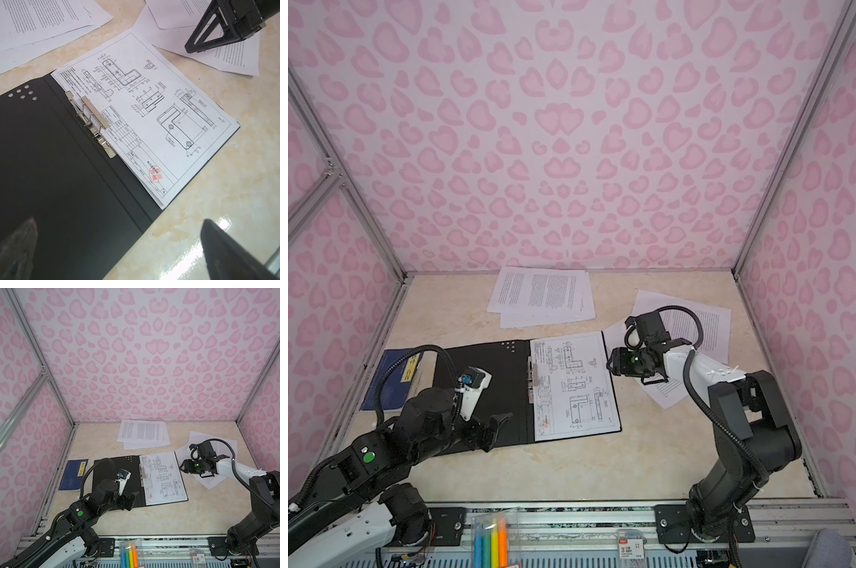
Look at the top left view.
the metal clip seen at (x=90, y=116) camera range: 28.3 cm
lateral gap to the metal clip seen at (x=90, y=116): 4.1 cm to the left
